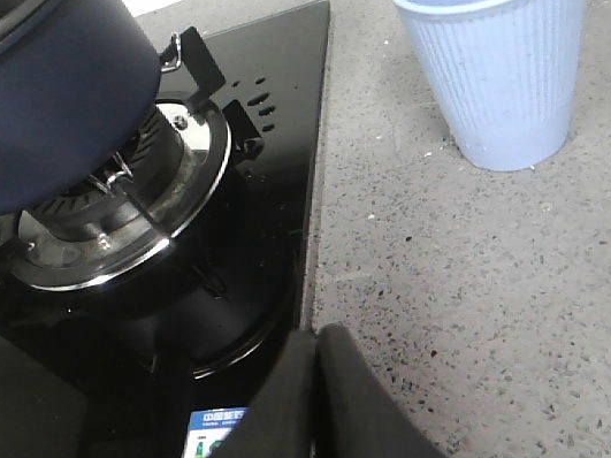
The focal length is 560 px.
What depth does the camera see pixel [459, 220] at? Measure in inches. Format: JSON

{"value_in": 11.0}

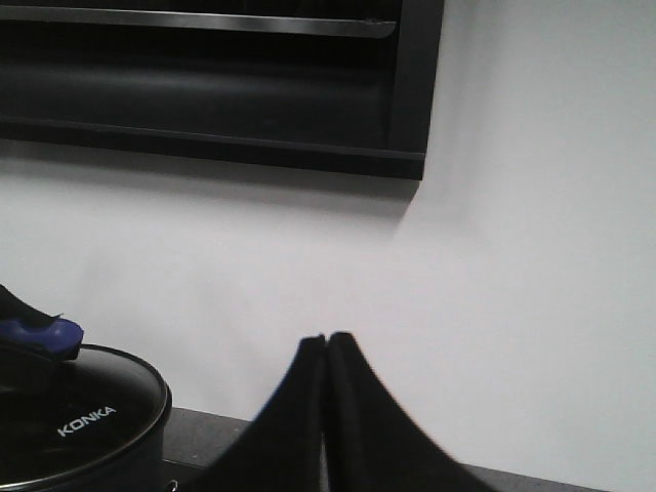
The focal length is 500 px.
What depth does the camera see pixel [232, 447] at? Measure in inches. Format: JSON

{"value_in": 2.8}

